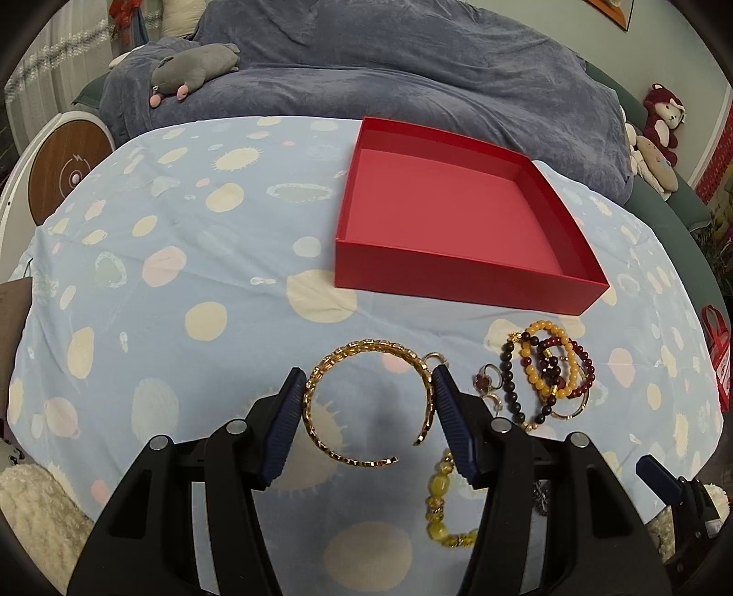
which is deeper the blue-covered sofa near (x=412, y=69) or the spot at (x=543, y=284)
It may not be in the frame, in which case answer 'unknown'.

The blue-covered sofa near (x=412, y=69)

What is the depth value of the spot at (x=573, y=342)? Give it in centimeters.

20.1 cm

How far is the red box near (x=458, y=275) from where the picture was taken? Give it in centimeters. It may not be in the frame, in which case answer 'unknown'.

18.9 cm

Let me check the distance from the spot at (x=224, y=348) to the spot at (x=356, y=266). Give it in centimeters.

10.6 cm

